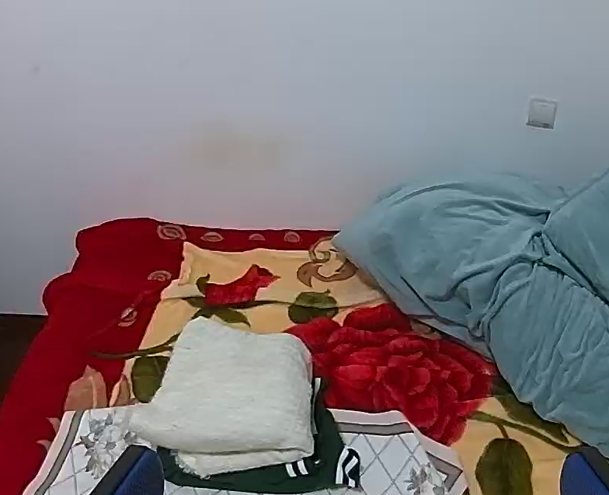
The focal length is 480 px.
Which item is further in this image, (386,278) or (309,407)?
(386,278)

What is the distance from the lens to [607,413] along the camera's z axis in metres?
0.722

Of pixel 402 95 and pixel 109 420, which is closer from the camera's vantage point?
pixel 109 420

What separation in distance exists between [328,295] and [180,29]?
79.5 centimetres

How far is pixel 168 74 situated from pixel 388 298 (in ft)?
2.723

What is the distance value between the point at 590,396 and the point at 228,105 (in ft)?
3.629

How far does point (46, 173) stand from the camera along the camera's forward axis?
136.3 cm

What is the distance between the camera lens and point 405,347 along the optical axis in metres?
1.009

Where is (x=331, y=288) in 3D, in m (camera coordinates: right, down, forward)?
(0.067, 0.103, 1.193)

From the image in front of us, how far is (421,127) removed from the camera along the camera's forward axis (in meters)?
1.227

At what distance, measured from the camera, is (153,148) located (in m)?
1.311

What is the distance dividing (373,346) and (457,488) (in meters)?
0.381

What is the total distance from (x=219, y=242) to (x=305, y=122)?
419mm

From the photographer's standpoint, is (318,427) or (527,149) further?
(527,149)

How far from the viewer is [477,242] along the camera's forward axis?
93.6 cm

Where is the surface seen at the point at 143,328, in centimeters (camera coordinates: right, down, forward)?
(-38.7, 18.2, 107.9)

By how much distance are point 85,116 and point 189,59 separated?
36.3 centimetres

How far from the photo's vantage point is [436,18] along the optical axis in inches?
42.01

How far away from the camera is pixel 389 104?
1.203 meters

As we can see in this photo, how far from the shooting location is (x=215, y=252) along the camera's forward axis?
132.8 cm

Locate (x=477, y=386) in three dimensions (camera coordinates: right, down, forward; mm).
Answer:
(355, 284, 907)
